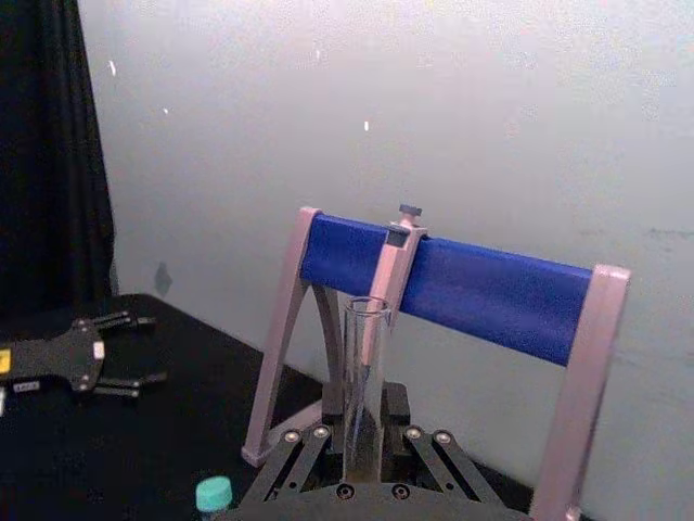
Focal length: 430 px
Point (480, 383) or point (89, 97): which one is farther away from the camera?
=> point (89, 97)
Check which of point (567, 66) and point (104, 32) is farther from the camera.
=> point (104, 32)
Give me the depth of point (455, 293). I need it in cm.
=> about 34.1 cm
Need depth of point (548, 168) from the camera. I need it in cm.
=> about 39.3 cm
